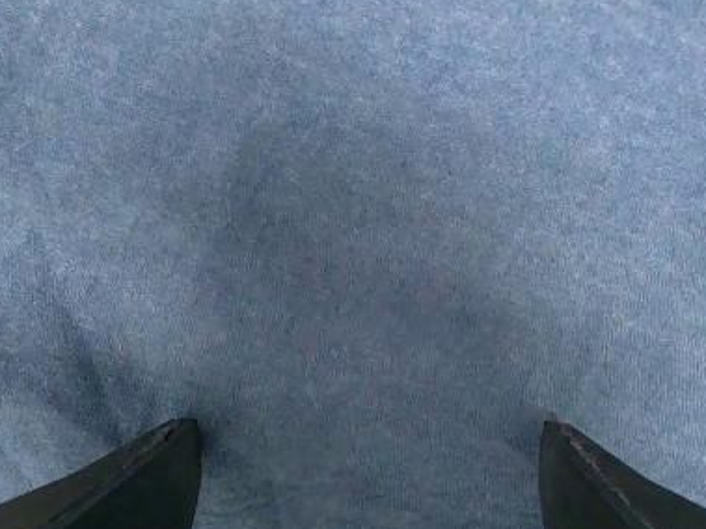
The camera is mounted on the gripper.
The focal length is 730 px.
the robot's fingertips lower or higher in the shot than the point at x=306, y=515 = higher
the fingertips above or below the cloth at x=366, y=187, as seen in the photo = below
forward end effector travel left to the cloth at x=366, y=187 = 2.6 centimetres
